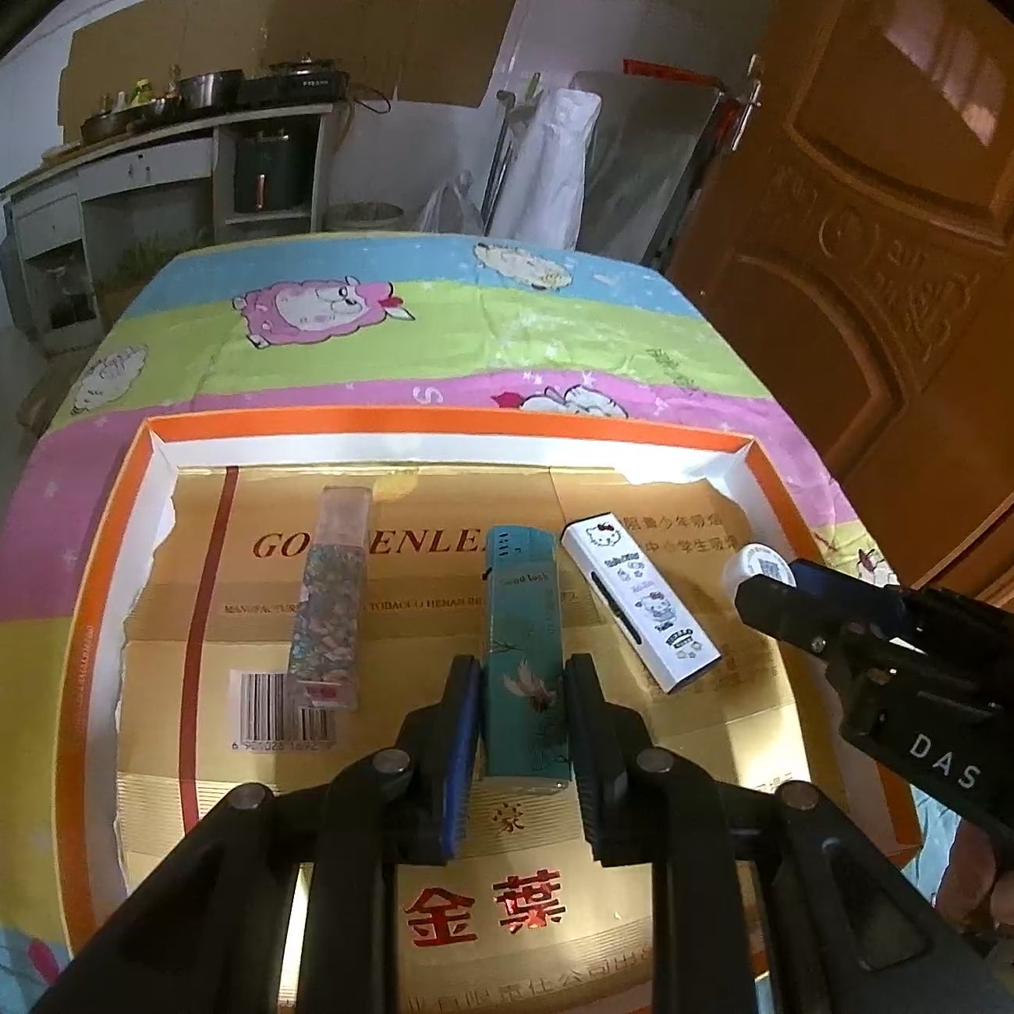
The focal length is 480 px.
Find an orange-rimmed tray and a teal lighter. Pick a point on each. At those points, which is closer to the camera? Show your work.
Orange-rimmed tray: pixel (453, 426), depth ≈ 19.6 cm
Teal lighter: pixel (523, 625), depth ≈ 12.9 cm
Compare the depths: 12.9 < 19.6
Closer: teal lighter
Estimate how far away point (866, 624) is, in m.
0.12
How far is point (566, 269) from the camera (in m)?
0.41
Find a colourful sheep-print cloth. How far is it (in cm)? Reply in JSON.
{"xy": [391, 328], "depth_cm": 27.7}
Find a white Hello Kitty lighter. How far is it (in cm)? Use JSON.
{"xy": [640, 605], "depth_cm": 17.3}
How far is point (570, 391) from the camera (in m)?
0.27
